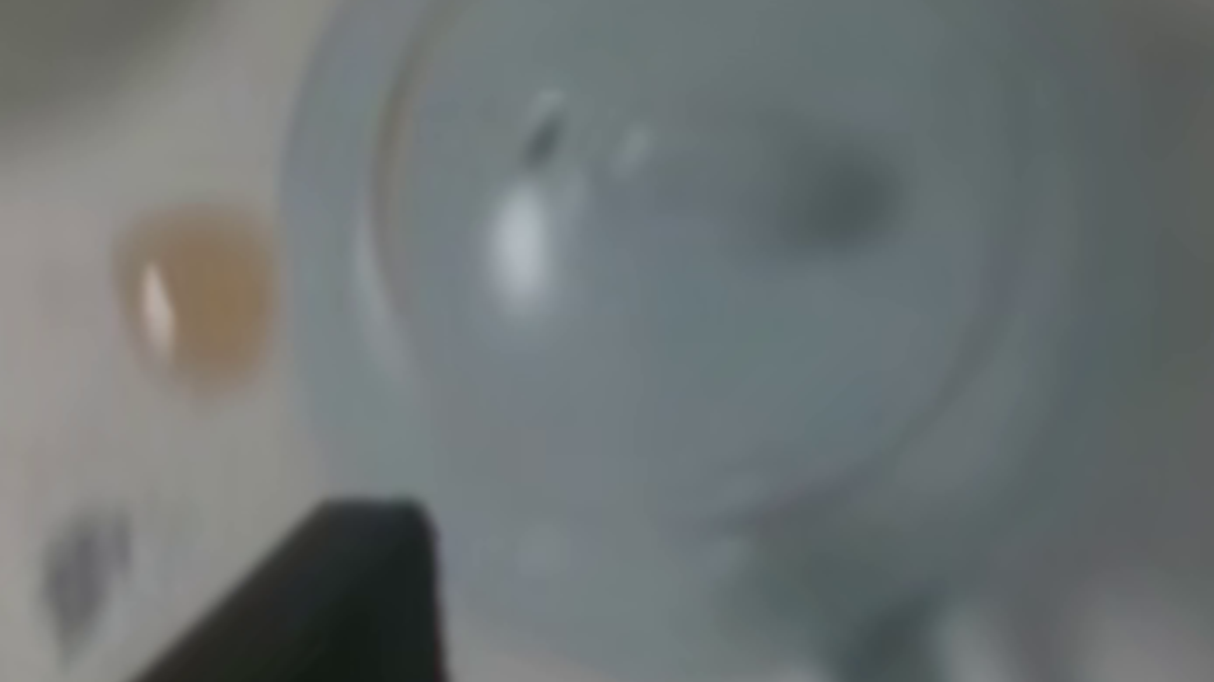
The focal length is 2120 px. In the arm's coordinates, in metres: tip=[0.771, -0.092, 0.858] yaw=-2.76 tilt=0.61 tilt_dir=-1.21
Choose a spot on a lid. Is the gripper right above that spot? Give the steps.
Lid: pixel (715, 120)
Spot straight below the gripper: (865, 543)
Error right in the picture: about -0.016 m
Error up in the picture: about 0.043 m
Picture right, in the arm's axes = (cos(yaw), sin(yaw)) = (cos(-2.76), sin(-2.76)) = (-0.928, -0.372)
Picture up, in the arm's axes = (-sin(yaw), cos(yaw)) = (0.372, -0.928)
Move = error right * picture right + error up * picture up = -0.016 * (-0.928, -0.372) + 0.043 * (0.372, -0.928) = (0.031, -0.034) m
Target = tip + move = (0.771, -0.092) + (0.031, -0.034) = (0.802, -0.126) m
Distance to move = sqrt(0.031^2 + (-0.034)^2) = 0.046 m
Lined up (within 0.02 m)? 0.046 >= 0.02, so no
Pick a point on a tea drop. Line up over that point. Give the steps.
Tea drop: pixel (194, 271)
Spot straight below the gripper: (865, 543)
Error right in the picture: about -0.071 m
Error up in the picture: about 0.028 m
Picture right, in the arm's axes = (cos(yaw), sin(yaw)) = (cos(-2.76), sin(-2.76)) = (-0.928, -0.372)
Picture up, in the arm's axes = (-sin(yaw), cos(yaw)) = (0.372, -0.928)
Move = error right * picture right + error up * picture up = -0.071 * (-0.928, -0.372) + 0.028 * (0.372, -0.928) = (0.076, 0.000) m
Target = tip + move = (0.771, -0.092) + (0.076, 0.000) = (0.847, -0.092) m
Distance to move = sqrt(0.076^2 + 0.000^2) = 0.076 m
Lined up to begin with (within 0.02 m)? 0.076 >= 0.02, so no
